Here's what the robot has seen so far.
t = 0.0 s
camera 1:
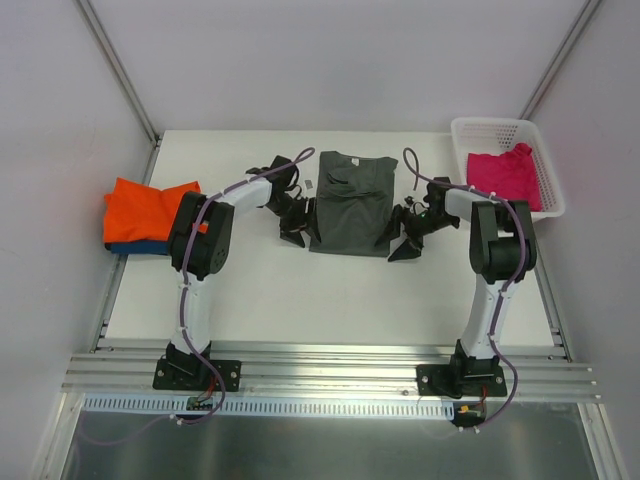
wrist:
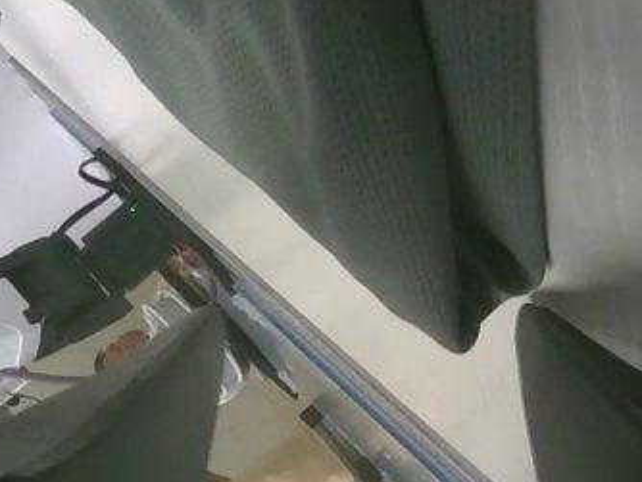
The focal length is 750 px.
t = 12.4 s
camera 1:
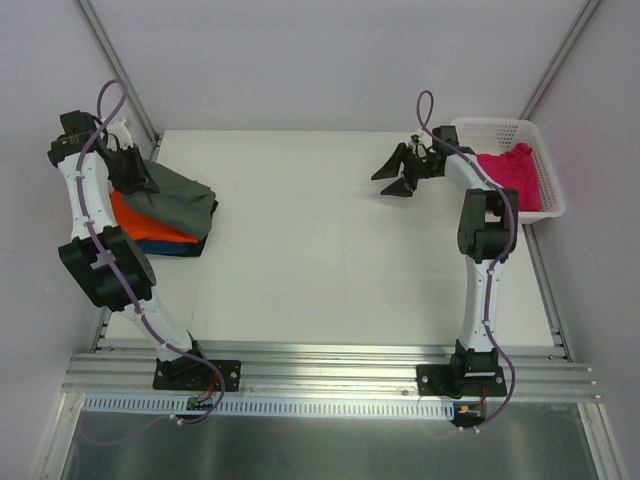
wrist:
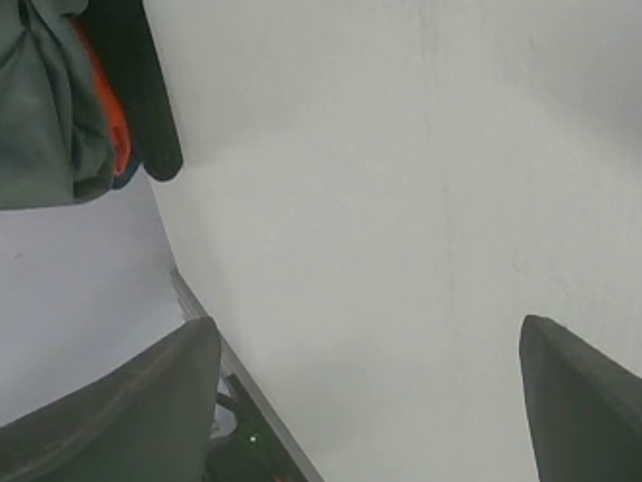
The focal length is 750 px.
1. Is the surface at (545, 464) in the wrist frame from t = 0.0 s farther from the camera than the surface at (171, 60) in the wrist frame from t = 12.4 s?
no
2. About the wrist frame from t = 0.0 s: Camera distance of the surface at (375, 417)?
around 52.0 cm
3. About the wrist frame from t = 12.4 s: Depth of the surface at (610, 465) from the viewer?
around 9.2 cm
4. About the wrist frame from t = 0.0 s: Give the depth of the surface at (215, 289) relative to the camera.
around 68.5 cm
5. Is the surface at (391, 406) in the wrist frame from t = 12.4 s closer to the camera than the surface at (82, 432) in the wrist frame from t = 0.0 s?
no
